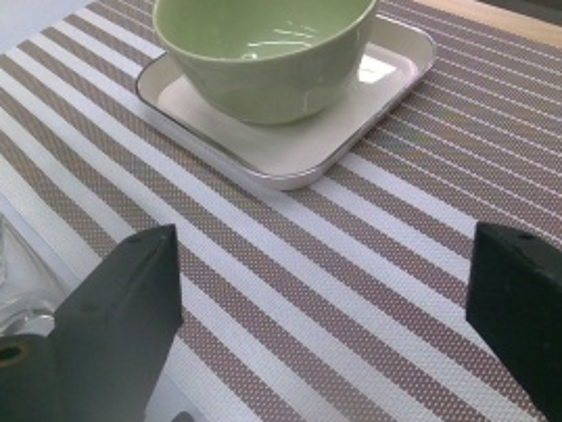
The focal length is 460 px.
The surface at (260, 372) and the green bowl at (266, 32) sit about twenty-one centimetres from each other.
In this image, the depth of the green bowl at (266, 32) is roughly thirty centimetres.
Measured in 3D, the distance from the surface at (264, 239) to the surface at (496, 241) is fifteen centimetres.
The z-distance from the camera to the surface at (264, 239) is twenty-three centimetres.
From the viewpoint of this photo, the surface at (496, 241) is nine centimetres away.
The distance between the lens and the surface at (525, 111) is twenty-six centimetres.
